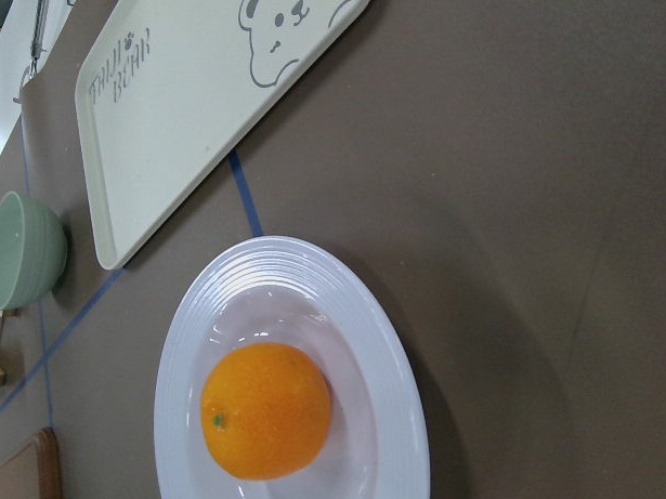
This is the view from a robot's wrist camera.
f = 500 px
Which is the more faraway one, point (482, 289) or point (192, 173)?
point (192, 173)
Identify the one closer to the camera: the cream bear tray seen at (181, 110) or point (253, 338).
point (253, 338)
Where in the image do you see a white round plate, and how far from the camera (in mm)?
(279, 257), 283 millimeters
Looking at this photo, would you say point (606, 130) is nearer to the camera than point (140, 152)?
yes
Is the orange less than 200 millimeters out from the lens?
no
